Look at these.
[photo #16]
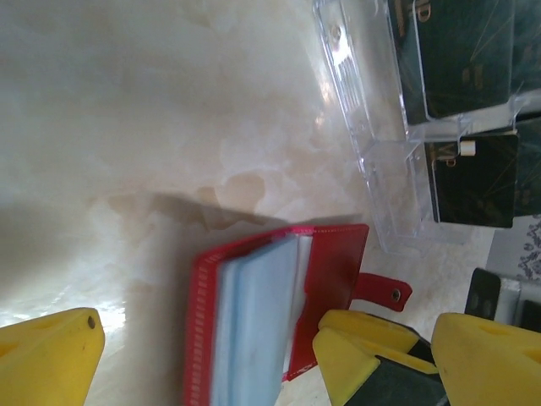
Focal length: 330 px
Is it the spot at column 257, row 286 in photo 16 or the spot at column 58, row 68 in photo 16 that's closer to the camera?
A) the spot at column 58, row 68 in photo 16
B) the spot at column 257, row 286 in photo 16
A)

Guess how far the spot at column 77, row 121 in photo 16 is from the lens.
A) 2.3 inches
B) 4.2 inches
B)

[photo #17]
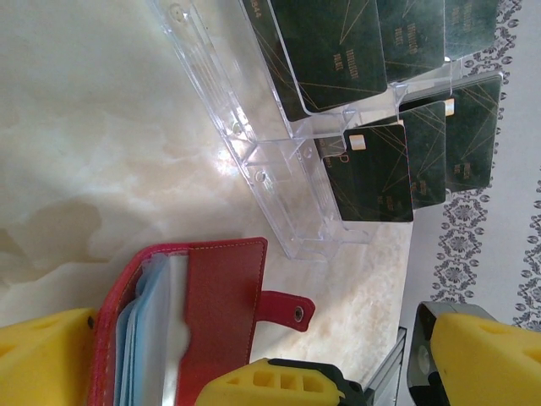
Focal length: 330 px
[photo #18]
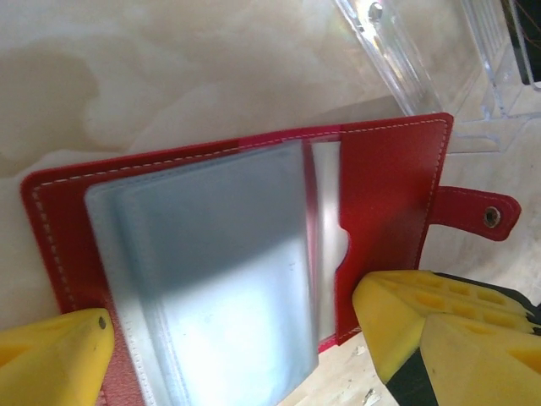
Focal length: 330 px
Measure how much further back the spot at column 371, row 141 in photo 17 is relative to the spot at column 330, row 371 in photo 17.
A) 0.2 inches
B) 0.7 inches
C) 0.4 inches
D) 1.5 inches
D)

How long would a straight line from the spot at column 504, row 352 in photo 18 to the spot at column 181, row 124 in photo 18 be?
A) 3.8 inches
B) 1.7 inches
A)

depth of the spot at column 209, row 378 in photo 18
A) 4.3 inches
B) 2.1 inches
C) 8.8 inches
A)

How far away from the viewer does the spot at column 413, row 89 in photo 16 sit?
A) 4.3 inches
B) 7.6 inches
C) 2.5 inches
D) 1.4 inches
B)

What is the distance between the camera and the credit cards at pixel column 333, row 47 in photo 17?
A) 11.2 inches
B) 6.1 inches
B)

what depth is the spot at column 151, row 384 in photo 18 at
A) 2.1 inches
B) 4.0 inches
B)

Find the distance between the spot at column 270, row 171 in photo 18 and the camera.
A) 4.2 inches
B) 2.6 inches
A)

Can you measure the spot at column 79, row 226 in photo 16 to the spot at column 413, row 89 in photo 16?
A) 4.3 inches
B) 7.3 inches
B)

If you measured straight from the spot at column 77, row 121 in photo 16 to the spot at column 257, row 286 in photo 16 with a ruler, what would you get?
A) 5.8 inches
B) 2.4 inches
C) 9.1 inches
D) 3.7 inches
D)

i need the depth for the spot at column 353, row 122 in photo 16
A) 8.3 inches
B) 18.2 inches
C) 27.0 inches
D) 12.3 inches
A)

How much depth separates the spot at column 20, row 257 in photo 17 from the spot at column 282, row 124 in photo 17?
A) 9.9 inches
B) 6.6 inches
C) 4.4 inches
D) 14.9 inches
C)

